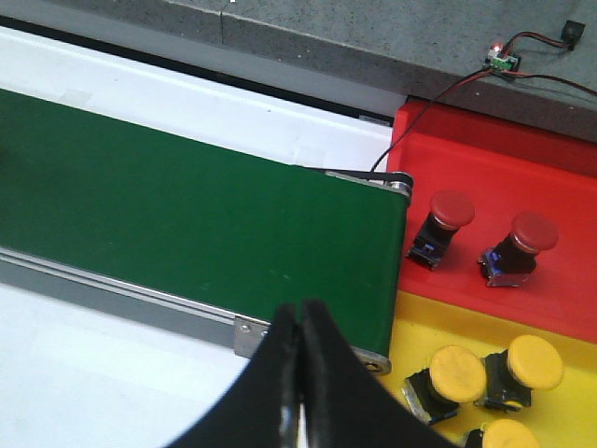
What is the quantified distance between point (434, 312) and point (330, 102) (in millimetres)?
288

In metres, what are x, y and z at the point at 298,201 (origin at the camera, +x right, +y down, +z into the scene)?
(0.002, -0.010, 0.386)

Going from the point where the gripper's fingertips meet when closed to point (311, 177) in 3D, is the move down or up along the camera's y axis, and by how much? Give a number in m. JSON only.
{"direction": "up", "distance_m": 0.063}

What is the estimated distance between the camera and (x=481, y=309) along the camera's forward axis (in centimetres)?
38.6

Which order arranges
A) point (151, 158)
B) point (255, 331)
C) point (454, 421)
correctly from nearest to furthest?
point (255, 331)
point (454, 421)
point (151, 158)

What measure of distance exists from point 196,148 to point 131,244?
0.11m

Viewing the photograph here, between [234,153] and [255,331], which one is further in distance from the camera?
[234,153]

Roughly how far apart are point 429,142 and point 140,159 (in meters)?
0.33

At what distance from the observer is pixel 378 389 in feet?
0.24

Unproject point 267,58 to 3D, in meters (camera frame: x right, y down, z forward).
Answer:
(-0.032, -0.175, 0.521)

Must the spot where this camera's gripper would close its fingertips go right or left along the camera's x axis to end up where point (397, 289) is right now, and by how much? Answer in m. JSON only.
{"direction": "right", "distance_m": 0.076}

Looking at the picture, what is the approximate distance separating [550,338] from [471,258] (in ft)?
0.32

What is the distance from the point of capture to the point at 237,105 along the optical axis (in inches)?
21.66

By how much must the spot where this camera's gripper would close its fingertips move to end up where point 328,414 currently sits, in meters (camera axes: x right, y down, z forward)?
(0.002, -0.003, -0.049)

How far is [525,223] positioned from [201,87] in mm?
388

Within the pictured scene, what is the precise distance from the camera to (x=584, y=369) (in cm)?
39.5

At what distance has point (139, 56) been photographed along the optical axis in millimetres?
580

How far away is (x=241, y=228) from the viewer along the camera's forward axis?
36.4 cm

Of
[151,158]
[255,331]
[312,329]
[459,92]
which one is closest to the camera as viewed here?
[312,329]

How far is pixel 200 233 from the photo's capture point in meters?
0.36

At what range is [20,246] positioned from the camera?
0.33m

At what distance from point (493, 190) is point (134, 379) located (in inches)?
15.90

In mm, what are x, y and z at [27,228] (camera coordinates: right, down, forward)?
(-198, 11, 343)

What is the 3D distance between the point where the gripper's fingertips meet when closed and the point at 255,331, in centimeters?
22.0

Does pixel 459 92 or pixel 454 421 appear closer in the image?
pixel 454 421

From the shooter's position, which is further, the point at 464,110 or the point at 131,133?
the point at 464,110

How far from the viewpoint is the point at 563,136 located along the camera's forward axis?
505 millimetres
